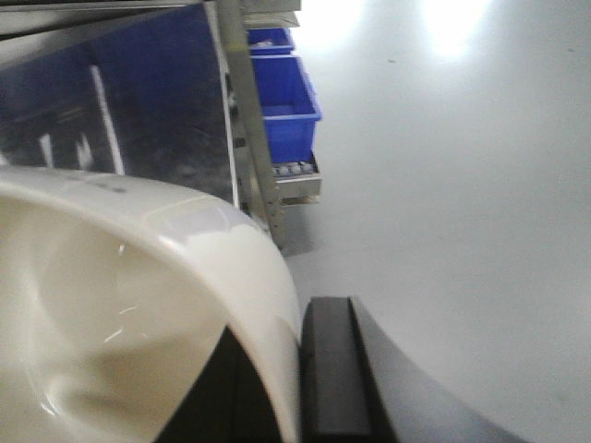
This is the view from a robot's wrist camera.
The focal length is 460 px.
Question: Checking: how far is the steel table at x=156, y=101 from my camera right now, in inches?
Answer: Estimated at 20.3 in.

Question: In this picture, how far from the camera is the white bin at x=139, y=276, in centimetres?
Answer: Roughly 15.7 cm from the viewpoint.

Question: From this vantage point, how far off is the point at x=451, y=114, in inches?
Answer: The camera is 72.0 in from the point at x=451, y=114.

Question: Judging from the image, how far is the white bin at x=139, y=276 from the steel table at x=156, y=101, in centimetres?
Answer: About 40.0 cm, straight-line.

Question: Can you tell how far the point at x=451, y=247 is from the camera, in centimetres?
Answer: Its depth is about 136.9 cm.

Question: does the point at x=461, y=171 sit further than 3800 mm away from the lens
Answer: No

